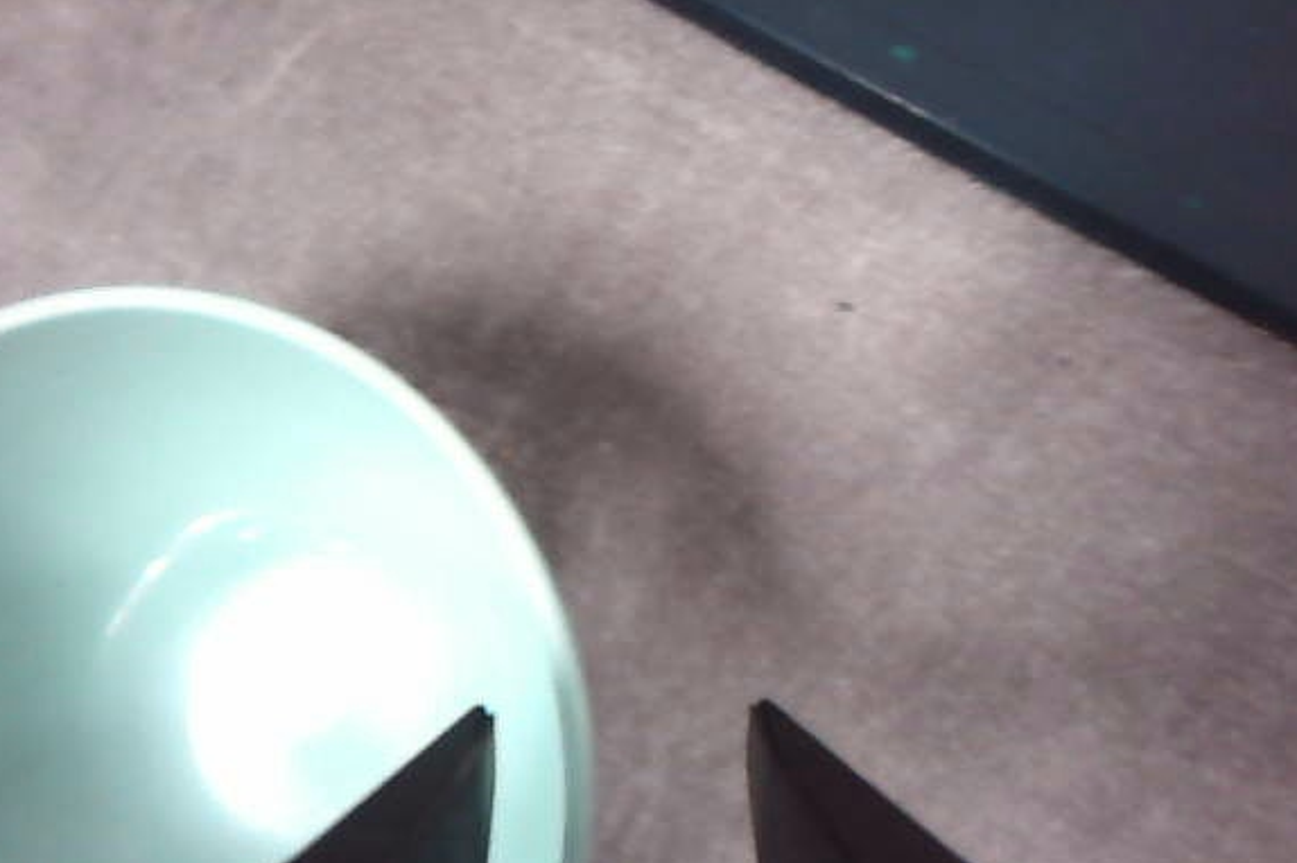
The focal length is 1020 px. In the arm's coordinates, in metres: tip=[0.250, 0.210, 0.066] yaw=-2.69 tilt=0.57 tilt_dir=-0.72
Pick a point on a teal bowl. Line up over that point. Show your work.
Teal bowl: at (204, 574)
Spot straight below the gripper: (681, 716)
Offset right in the picture ≈ -0.079 m
Offset up in the picture ≈ 0.023 m
Picture right, in the arm's axes = (cos(yaw), sin(yaw)) = (cos(-2.69), sin(-2.69)) = (-0.900, -0.436)
Picture up, in the arm's axes = (-sin(yaw), cos(yaw)) = (0.436, -0.900)
Move = offset right × picture right + offset up × picture up = -0.079 × (-0.900, -0.436) + 0.023 × (0.436, -0.900) = (0.081, 0.014) m
Goal = tip + move = (0.250, 0.210) + (0.081, 0.014) = (0.331, 0.224) m
Length of the move = √(0.081² + 0.014²) = 0.082 m
Lined up already (within 0.02 m)? 0.082 ≥ 0.02, so no
